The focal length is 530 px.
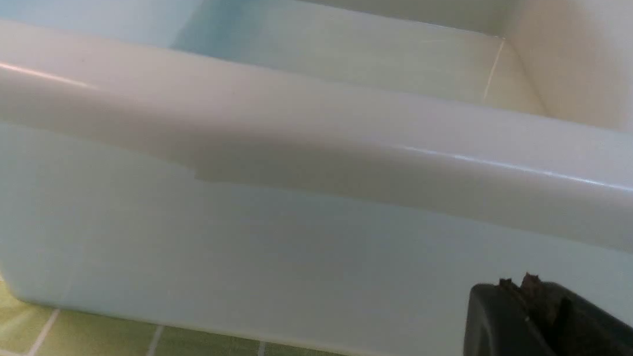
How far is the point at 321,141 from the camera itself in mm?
139

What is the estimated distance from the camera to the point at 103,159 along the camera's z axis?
157mm

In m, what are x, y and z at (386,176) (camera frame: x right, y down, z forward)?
(0.019, 0.000, 0.145)

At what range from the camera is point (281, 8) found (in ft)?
1.88

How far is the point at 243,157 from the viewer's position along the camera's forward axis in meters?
0.15

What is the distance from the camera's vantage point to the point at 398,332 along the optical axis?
220mm

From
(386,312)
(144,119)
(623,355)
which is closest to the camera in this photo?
(623,355)

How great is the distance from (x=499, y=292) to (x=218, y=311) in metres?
0.14

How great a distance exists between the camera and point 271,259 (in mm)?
188

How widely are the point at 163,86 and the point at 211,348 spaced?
136 millimetres

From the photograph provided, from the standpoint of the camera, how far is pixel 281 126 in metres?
0.14

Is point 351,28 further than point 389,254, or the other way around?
point 351,28

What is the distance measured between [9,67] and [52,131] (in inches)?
0.80

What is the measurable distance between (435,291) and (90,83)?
13.6 centimetres

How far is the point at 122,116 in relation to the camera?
0.14m

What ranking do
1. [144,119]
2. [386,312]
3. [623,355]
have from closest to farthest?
[623,355], [144,119], [386,312]

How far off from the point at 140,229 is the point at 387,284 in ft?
0.30

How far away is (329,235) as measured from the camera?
17.5 cm

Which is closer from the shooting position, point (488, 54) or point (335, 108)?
point (335, 108)

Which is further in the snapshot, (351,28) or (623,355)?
(351,28)

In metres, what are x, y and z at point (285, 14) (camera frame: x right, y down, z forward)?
(-0.033, -0.173, 0.562)

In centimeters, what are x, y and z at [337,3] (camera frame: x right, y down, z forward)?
(2.4, -19.8, 60.3)

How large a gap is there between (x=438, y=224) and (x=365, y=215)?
22mm
